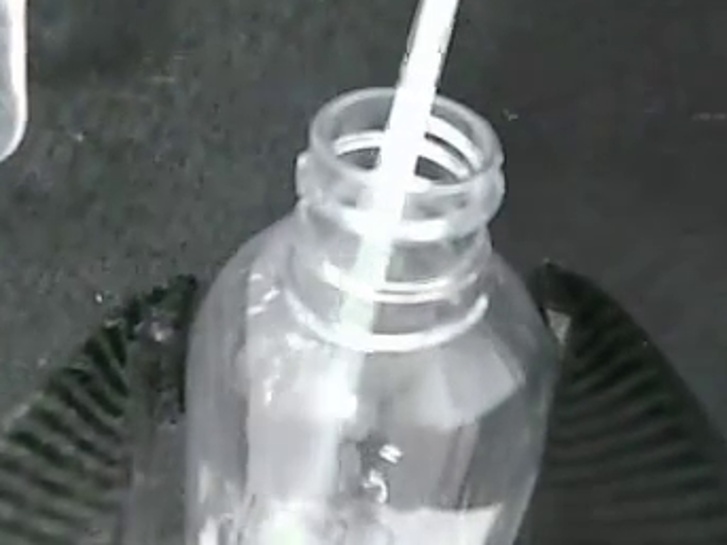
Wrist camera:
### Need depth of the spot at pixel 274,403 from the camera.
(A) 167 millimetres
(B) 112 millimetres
B

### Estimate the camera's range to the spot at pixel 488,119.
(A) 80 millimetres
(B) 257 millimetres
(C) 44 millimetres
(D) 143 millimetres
D

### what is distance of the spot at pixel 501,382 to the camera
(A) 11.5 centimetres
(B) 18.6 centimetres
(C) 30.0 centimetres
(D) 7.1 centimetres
A

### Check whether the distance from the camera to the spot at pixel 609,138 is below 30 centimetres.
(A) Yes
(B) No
A

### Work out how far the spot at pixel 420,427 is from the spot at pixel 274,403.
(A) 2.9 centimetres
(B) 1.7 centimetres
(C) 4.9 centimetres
B

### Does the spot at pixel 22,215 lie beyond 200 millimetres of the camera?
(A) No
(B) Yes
A

